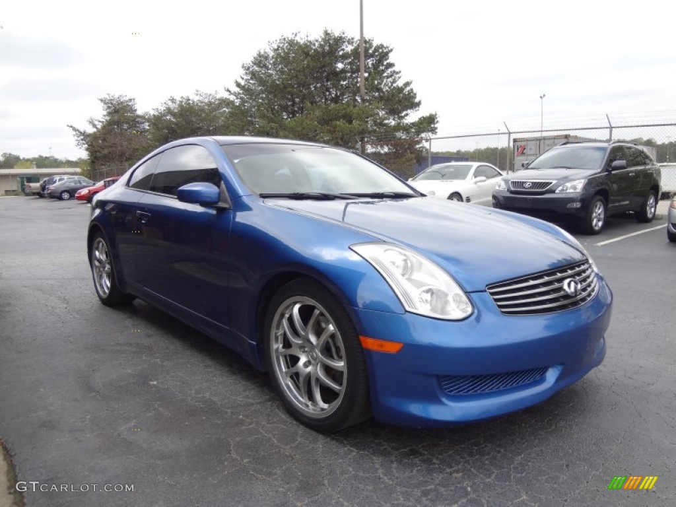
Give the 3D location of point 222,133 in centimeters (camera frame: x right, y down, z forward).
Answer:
(-860, -899, 4134)

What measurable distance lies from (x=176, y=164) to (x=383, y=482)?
2.75 m

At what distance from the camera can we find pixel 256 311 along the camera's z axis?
2.89m

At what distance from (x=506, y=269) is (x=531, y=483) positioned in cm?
89

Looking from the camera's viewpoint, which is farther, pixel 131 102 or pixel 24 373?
pixel 131 102

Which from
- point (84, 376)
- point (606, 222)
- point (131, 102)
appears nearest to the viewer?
point (84, 376)

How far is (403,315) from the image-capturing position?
2.25m

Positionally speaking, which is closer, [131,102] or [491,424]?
[491,424]

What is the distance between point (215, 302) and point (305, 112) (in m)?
29.0

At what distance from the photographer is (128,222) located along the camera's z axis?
4.30 m

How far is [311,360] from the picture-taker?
2.64 m

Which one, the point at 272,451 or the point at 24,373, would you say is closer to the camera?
the point at 272,451

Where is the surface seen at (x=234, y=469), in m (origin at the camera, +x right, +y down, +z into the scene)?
(-0.44, 0.91, 2.33)

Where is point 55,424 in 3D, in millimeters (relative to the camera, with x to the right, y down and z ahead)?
(-1396, 848, 2740)

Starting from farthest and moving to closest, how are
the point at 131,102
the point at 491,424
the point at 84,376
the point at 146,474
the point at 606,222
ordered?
the point at 131,102 → the point at 606,222 → the point at 84,376 → the point at 491,424 → the point at 146,474

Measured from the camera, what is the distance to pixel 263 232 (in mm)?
2859

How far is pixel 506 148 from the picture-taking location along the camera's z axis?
18625 mm

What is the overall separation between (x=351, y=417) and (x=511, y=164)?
18.9 metres

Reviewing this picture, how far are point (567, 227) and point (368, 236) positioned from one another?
8456 millimetres

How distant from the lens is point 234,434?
264 centimetres

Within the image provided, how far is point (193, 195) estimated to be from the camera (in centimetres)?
317

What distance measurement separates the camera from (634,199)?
1084cm

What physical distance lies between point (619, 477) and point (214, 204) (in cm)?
242
